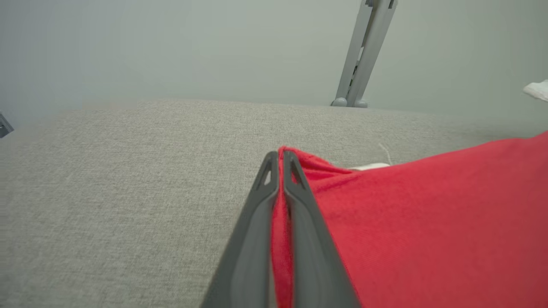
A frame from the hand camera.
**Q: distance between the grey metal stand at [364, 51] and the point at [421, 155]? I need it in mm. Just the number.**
396

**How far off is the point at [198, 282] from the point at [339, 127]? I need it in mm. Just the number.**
194

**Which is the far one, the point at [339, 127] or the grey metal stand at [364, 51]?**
grey metal stand at [364, 51]

